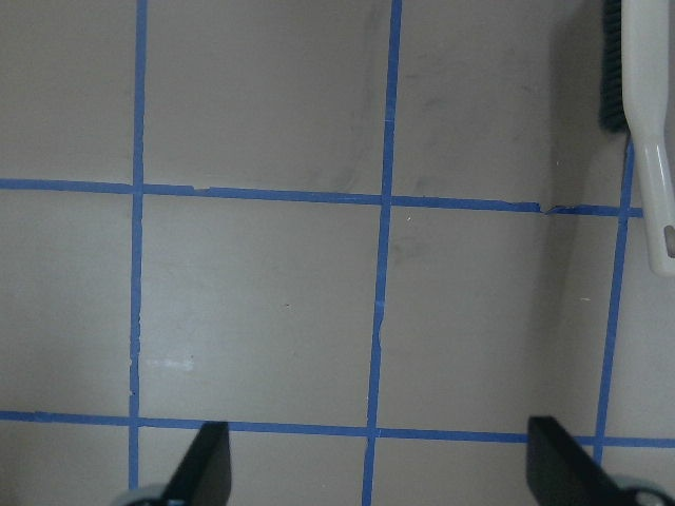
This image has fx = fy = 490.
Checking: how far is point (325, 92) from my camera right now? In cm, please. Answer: Around 47.3 cm.
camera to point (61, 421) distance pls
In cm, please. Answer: Around 50.2 cm.
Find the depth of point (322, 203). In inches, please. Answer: Around 19.0 in.
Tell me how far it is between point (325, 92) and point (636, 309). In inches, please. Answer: Around 15.1 in.
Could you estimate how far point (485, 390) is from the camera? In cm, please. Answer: Around 50.4 cm.
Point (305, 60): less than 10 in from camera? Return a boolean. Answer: False
